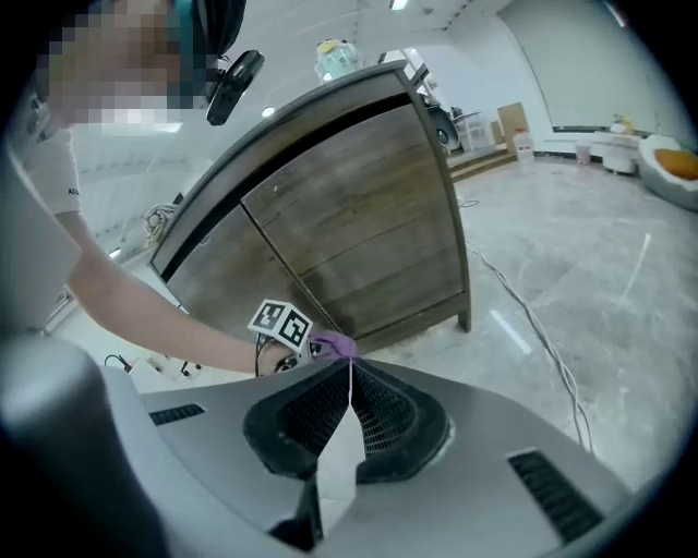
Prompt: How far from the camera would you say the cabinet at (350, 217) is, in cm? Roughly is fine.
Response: 30 centimetres from the camera.

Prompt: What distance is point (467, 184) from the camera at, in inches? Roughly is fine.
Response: I'd say 66 inches.

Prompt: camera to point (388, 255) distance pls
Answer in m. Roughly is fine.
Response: 0.35 metres.

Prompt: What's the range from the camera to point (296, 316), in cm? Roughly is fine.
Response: I'd estimate 28 centimetres.

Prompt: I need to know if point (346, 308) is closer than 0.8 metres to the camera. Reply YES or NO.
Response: YES.

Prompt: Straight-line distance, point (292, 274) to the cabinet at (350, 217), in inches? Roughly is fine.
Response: Approximately 7 inches.

